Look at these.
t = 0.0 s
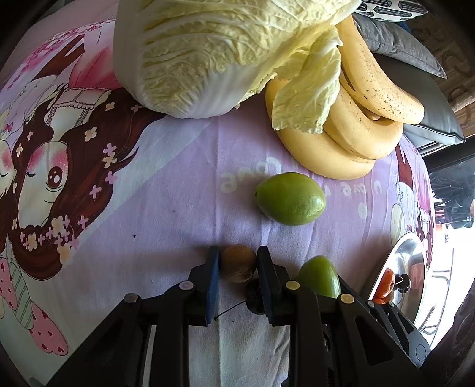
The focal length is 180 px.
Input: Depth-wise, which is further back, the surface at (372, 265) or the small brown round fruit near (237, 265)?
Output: surface at (372, 265)
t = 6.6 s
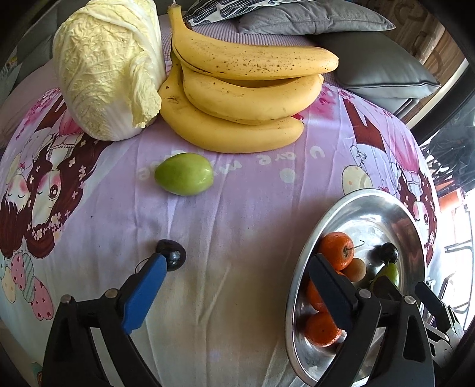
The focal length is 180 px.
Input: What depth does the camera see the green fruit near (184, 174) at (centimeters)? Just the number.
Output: 14.7
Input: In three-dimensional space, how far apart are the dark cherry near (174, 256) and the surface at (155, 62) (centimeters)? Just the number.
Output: 16.5
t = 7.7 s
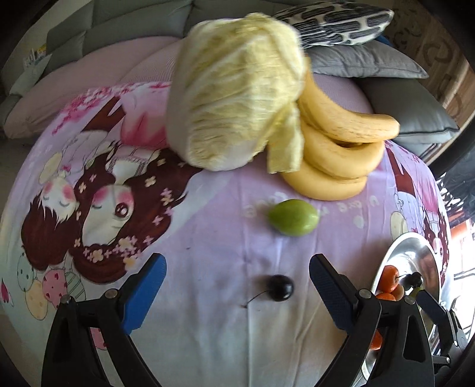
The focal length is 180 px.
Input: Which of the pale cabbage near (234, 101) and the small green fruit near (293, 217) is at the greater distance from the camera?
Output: small green fruit
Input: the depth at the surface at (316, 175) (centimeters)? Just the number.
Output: 19.3
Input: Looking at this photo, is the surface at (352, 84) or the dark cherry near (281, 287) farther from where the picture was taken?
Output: surface at (352, 84)
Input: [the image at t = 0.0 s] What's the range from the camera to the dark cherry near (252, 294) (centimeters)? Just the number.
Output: 11.1
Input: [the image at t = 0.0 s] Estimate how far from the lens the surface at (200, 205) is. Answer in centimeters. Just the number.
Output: 12.2
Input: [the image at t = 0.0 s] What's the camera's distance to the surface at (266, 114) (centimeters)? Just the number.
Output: 14.7
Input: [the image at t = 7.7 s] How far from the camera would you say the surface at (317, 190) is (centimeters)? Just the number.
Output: 19.9
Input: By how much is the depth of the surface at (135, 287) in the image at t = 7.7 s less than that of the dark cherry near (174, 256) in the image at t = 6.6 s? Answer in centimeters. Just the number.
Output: 6.7
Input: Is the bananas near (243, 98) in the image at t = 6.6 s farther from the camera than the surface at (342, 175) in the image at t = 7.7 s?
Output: No.
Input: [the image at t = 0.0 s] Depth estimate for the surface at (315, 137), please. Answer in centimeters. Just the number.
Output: 12.5
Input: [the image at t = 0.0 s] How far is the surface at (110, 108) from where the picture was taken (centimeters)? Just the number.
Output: 11.3
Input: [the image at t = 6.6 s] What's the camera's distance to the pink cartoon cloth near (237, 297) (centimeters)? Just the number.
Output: 14.5
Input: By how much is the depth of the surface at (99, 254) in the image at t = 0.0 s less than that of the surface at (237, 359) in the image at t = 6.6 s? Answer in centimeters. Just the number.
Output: 2.5
